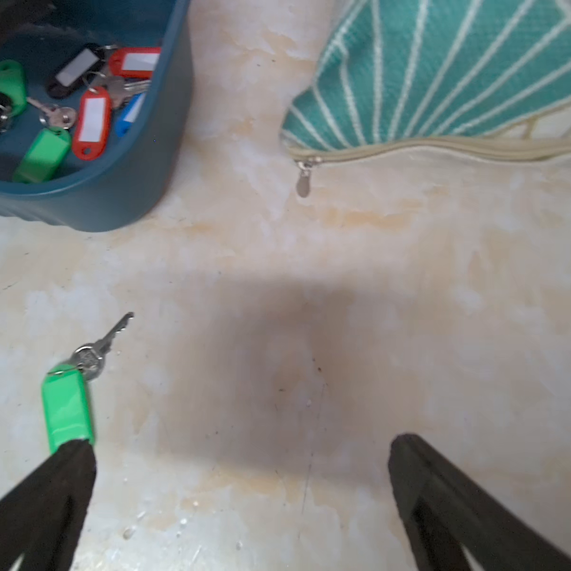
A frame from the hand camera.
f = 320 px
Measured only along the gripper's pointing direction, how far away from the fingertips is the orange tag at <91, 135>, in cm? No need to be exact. Approx. 17 cm.
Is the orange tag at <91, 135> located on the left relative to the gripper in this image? Yes.
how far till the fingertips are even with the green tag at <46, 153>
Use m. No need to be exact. Approx. 0.16 m.
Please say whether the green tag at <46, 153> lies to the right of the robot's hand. No.
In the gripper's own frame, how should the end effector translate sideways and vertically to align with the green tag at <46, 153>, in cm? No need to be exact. Left by 13 cm, up by 6 cm.
